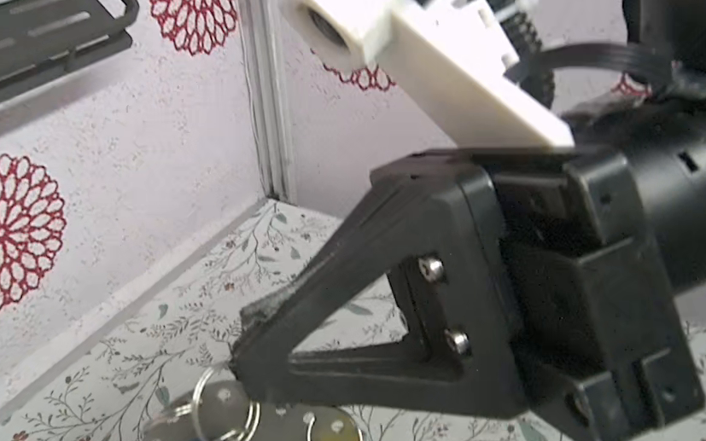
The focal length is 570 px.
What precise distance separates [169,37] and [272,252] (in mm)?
317

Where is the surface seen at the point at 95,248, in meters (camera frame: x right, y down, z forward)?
(-0.335, 0.036, 0.694)

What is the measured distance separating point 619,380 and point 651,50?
97mm

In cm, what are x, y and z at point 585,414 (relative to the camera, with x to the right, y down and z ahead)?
(5.2, 4.2, 16.2)

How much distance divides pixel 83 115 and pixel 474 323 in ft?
1.95

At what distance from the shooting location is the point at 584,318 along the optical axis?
15.9 centimetres

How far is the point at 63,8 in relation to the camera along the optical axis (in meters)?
0.52

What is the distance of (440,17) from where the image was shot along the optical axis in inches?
6.71

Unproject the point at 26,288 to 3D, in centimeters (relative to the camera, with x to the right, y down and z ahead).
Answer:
(-38.6, 7.9, 61.8)

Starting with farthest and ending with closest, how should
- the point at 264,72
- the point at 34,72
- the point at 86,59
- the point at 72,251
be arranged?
the point at 264,72 > the point at 72,251 > the point at 86,59 > the point at 34,72

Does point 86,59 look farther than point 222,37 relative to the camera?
No

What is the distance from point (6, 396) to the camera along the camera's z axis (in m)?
0.61

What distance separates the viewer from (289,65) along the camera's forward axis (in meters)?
0.87

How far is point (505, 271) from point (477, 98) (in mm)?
46

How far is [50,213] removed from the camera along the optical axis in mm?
625

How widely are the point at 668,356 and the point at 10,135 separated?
604 millimetres

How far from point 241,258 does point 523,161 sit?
0.67m

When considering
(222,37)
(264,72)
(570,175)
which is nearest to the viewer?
(570,175)

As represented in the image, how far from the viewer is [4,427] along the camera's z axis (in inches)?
22.45

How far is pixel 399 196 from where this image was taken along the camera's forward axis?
7.38 inches

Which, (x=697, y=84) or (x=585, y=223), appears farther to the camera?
(x=697, y=84)

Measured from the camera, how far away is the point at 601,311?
0.16 meters

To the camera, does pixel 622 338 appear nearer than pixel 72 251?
Yes
